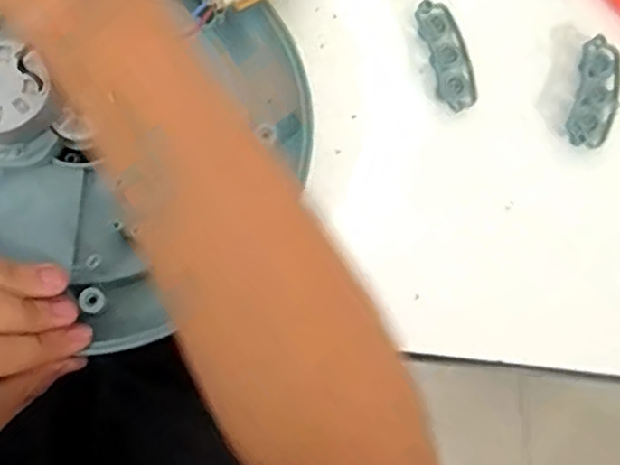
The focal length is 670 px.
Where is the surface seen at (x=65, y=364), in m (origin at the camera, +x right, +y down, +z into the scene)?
(-0.118, 0.064, 0.320)

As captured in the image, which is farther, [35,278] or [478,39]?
[478,39]

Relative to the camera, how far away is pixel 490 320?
0.379 m

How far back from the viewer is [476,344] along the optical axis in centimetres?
37.6

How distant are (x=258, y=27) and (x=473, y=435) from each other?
770 millimetres

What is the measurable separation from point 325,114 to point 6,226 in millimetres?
187

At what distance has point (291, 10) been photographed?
0.399 metres

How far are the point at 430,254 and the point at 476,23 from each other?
0.479ft

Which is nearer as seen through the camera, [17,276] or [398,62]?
[17,276]

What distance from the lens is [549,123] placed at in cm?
41.6

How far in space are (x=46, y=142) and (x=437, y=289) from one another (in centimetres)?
22.2

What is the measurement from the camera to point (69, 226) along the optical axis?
331mm

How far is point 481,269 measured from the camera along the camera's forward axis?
38.5 cm

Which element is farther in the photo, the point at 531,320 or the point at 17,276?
the point at 531,320

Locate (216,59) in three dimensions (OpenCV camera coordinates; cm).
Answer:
(-5.5, -10.2, 38.5)

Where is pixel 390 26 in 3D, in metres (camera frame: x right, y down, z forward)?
(0.049, -0.126, 0.411)

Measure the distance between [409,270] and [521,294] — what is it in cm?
5.9

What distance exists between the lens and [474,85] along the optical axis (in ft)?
1.318

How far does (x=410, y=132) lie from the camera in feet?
1.305

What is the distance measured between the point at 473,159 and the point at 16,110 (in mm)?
251

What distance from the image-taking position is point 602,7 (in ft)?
1.396
